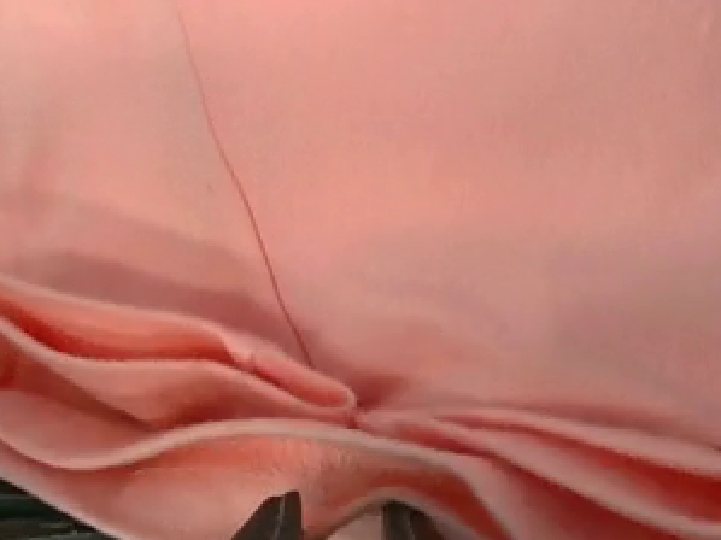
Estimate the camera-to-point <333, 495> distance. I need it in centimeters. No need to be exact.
15 cm
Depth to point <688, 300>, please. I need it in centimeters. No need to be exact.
13 cm
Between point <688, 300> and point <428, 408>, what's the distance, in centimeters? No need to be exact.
4 cm
